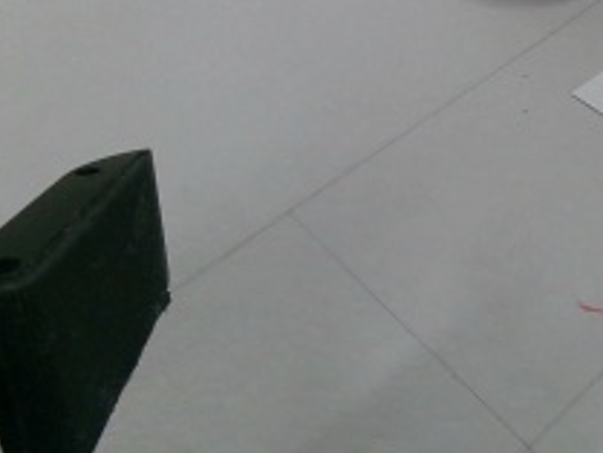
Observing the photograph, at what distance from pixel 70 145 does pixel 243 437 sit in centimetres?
12.0

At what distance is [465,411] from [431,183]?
0.233 feet

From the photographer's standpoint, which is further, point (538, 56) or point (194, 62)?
point (194, 62)

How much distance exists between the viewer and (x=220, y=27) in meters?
0.246

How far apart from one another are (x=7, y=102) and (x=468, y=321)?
17.9 centimetres

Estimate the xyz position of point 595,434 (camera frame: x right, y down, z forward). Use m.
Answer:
(0.068, 0.048, 0.137)

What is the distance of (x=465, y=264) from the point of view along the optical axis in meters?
0.169

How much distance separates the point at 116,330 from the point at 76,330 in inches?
0.43

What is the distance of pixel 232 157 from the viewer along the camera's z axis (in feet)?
0.670

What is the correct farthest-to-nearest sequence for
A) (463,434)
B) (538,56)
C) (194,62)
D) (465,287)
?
(194,62) > (538,56) > (465,287) > (463,434)

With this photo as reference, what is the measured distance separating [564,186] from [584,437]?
75mm

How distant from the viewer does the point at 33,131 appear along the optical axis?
22.3cm

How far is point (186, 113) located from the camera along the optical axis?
0.718 feet

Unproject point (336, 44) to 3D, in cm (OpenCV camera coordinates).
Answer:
(1.3, -6.6, 23.1)

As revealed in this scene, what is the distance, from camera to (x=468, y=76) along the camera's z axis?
0.212 m

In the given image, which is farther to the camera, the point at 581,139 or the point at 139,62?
the point at 139,62

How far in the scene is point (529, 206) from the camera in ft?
0.581

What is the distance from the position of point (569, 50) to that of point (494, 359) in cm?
12.2

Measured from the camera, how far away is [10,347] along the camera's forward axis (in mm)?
72

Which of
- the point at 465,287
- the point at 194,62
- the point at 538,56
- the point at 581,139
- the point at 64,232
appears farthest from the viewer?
the point at 194,62

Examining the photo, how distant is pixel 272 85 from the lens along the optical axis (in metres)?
0.222

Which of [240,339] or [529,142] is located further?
[529,142]

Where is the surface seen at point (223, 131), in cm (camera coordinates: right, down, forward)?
(-2.5, -3.1, 21.2)
